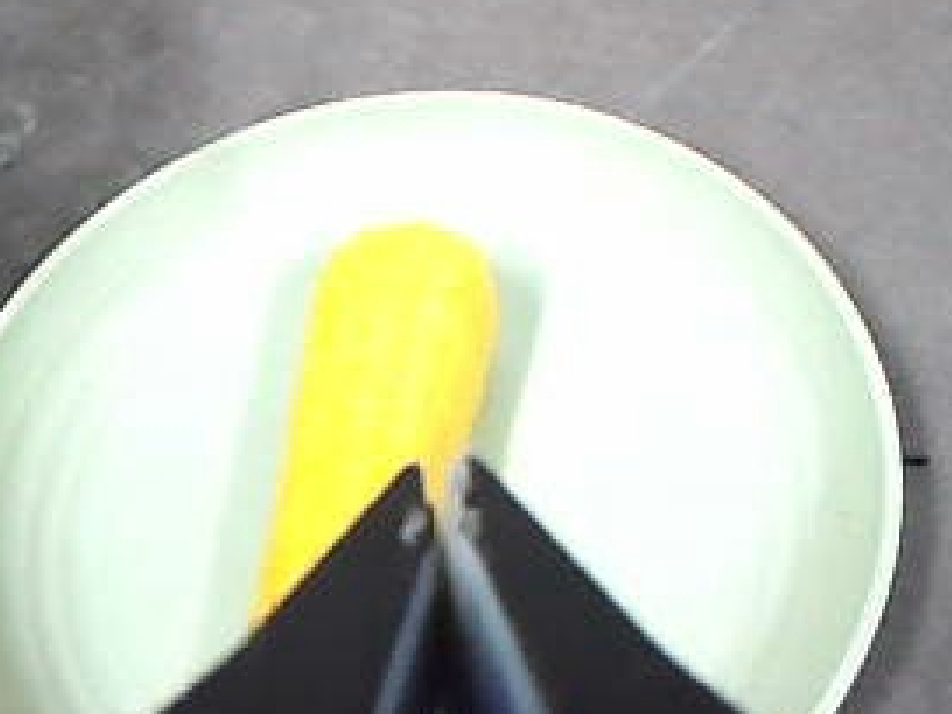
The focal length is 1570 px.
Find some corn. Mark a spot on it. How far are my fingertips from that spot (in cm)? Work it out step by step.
Where the fingertips would meet: pixel (443, 502), depth: about 13.4 cm
Corn: pixel (397, 351), depth: about 32.4 cm
Ahead = object depth - fingertip depth = 32.4 - 13.4 = 19.0 cm
Right of the fingertips: about -1.0 cm
Down from the fingertips: about 0.6 cm
Straight-line distance = sqrt(ahead^2 + right^2 + down^2) = sqrt(19.0^2 + (-1.0)^2 + 0.6^2) = 19.0 cm
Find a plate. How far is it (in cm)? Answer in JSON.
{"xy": [691, 421], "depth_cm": 34.7}
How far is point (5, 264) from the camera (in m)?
0.406
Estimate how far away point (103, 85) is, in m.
0.447
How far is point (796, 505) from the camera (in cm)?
32.8
